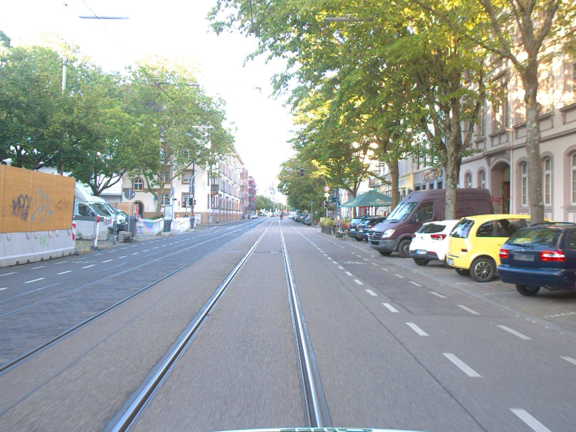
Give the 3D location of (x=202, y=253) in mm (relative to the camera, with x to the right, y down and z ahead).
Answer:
(-3466, 1446, 23517)

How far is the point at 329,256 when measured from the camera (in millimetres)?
22420

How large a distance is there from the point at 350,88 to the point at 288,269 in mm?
10873

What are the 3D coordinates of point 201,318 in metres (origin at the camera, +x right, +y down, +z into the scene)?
(-1.27, 1.43, 8.58)

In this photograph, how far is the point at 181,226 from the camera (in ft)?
173

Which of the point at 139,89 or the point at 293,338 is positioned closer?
the point at 293,338

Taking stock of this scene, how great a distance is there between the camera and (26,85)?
28.4 metres

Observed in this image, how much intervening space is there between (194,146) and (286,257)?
178 feet

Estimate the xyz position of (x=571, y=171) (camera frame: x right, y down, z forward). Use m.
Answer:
(10.66, -1.59, 21.69)

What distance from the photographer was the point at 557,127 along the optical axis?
22349mm

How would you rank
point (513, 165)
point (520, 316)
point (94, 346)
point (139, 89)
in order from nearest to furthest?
1. point (94, 346)
2. point (520, 316)
3. point (513, 165)
4. point (139, 89)

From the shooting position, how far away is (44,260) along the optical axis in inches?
817

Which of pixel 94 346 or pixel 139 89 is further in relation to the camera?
pixel 139 89

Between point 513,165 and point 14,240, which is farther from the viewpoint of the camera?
point 513,165

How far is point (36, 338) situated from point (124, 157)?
35774 millimetres

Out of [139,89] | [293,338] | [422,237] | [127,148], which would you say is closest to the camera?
[293,338]

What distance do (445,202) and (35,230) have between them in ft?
50.5

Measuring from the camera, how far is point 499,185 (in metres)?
29.1

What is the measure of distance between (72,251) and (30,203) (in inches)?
167

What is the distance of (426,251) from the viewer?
18.3 metres

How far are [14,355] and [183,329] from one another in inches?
84.9

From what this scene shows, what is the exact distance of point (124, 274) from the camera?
15310 mm

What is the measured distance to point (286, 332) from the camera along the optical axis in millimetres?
7639
